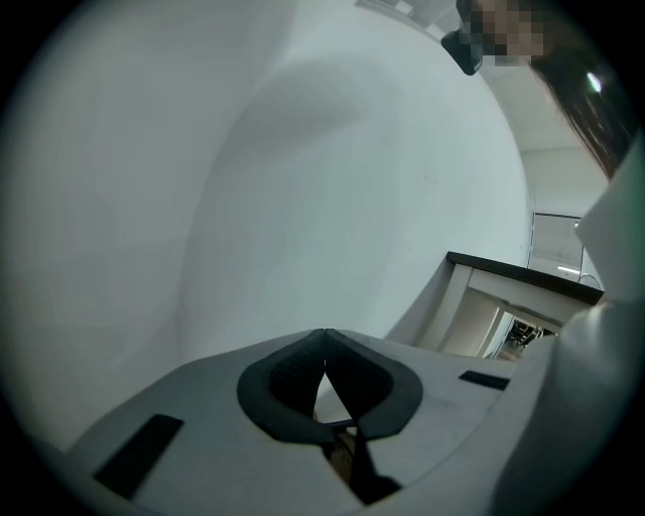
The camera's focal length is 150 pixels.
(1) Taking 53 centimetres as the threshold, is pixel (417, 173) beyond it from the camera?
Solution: No.
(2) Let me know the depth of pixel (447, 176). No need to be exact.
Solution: Around 32 centimetres.
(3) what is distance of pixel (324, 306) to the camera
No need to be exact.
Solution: Around 28 centimetres.
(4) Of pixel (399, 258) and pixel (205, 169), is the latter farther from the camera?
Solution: No.
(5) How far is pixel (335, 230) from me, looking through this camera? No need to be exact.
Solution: Around 26 centimetres.
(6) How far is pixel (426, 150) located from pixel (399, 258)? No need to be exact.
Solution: Around 28 centimetres.
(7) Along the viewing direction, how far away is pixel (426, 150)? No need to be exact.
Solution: Around 29 centimetres.
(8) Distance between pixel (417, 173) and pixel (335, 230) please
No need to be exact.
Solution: Around 24 centimetres.
